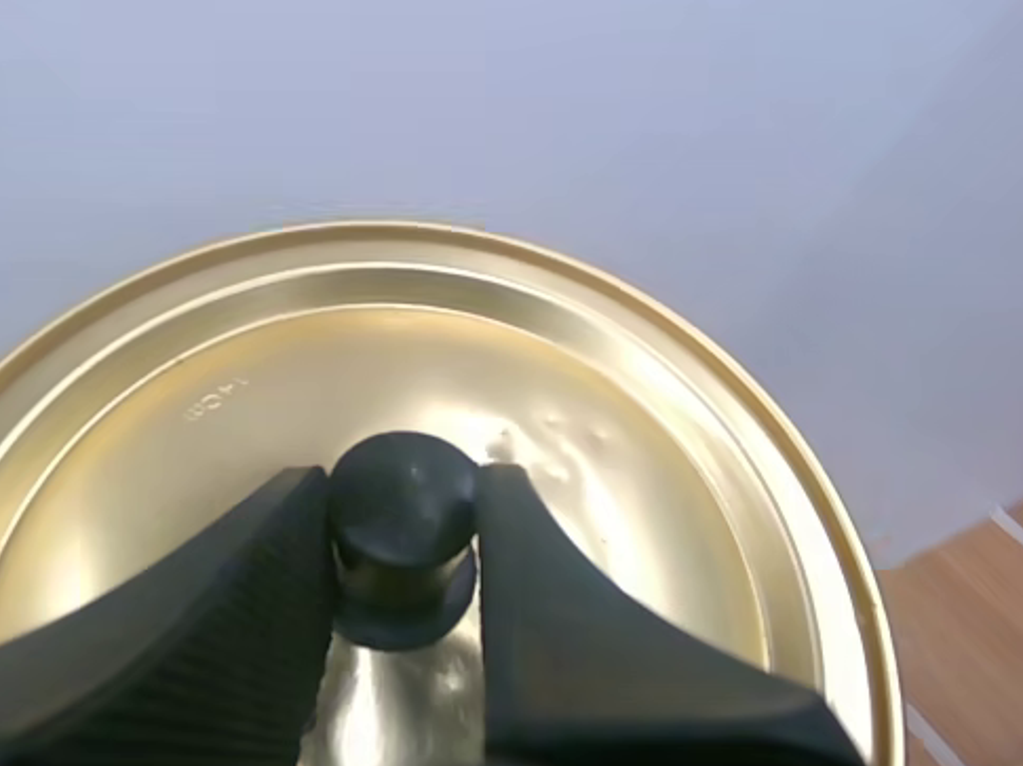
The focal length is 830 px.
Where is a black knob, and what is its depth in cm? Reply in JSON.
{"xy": [403, 490], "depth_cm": 12.0}
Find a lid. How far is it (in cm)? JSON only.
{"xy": [262, 353], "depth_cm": 18.9}
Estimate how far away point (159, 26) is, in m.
0.250
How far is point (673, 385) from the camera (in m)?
0.189
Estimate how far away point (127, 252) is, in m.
0.282
